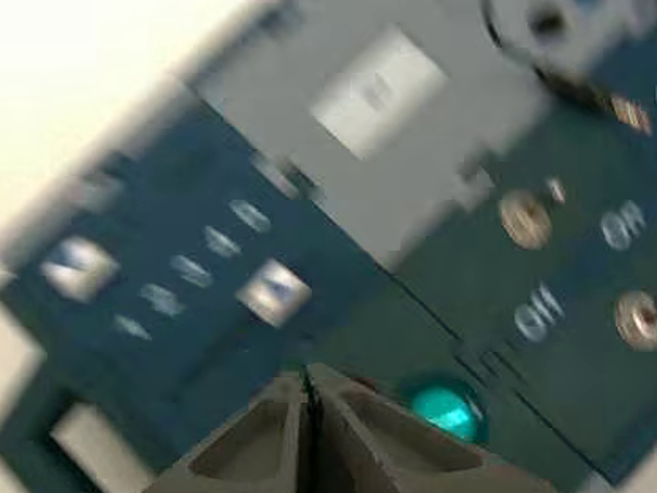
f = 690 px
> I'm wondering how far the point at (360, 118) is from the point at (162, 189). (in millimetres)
80 millimetres
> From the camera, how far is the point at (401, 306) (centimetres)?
25.2 centimetres
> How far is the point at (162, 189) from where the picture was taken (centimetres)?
25.7 centimetres
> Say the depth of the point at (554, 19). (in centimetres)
28.3 centimetres
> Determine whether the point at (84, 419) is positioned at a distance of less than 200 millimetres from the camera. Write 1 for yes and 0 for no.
0
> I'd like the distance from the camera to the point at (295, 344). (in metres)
0.247 metres
